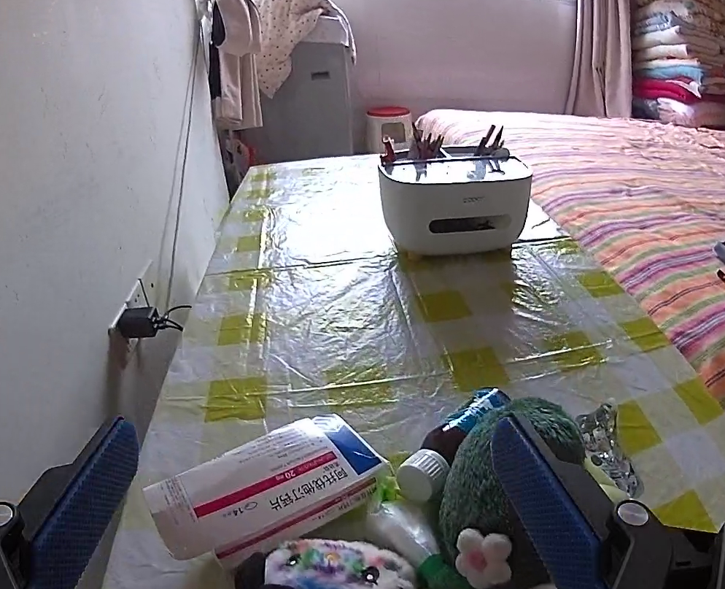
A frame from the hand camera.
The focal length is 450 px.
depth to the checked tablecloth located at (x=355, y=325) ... 0.494 m
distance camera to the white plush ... 0.202 m
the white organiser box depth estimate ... 0.548 m
